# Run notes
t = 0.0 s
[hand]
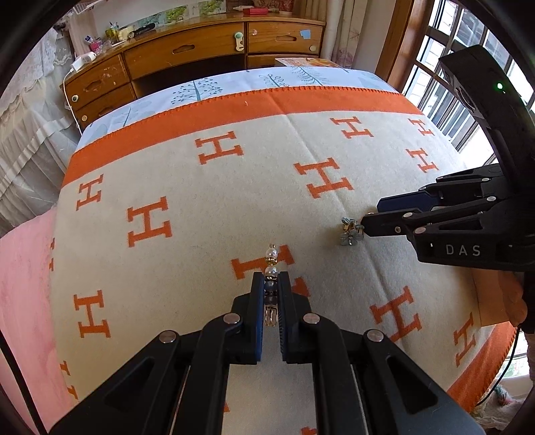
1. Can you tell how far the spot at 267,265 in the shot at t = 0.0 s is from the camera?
approximately 15.4 cm
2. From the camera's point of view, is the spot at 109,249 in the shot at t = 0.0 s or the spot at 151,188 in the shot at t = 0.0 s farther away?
the spot at 151,188 in the shot at t = 0.0 s
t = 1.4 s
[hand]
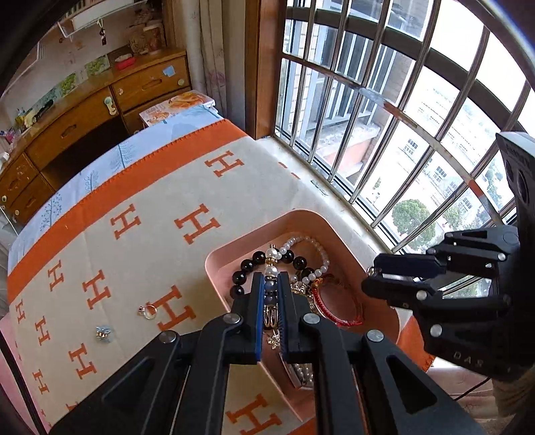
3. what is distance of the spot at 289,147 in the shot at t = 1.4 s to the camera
approximately 83.8 cm
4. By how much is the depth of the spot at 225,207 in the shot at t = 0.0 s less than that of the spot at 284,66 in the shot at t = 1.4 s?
41.9 cm
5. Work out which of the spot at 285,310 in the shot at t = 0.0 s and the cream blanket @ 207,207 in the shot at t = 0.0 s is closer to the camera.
the spot at 285,310 in the shot at t = 0.0 s
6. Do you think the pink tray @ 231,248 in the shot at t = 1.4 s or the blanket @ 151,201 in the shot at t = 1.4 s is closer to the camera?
the pink tray
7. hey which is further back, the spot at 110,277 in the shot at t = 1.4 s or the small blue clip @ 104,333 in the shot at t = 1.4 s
the spot at 110,277 in the shot at t = 1.4 s
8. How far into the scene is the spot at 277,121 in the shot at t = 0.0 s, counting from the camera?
approximately 22.9 cm
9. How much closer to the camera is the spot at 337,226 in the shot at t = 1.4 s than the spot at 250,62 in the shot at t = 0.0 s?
40.5 cm
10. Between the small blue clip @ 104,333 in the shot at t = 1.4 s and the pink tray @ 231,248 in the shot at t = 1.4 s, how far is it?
approximately 20.1 cm
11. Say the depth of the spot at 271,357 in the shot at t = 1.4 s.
approximately 17.6 cm
